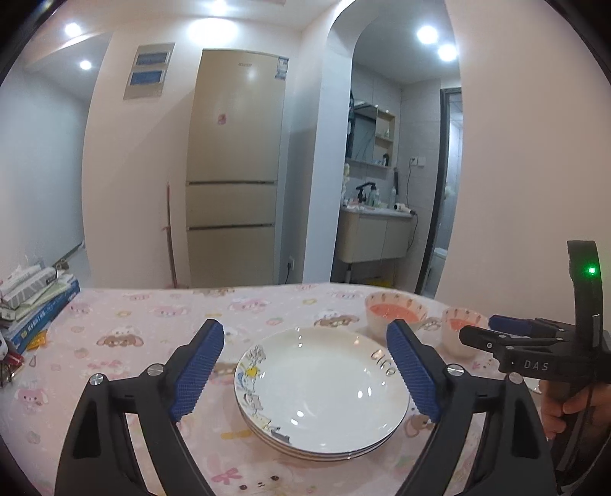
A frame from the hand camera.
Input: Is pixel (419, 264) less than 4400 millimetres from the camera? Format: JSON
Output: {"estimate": true}
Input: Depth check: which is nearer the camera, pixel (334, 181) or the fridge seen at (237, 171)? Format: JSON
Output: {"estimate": "fridge seen at (237, 171)"}
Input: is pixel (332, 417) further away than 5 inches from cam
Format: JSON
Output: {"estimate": true}
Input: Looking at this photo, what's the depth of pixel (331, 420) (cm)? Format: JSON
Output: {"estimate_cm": 22.7}
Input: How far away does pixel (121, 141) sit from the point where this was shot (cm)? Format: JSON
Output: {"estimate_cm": 112.7}
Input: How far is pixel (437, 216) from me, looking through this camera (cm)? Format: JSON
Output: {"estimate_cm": 195.7}
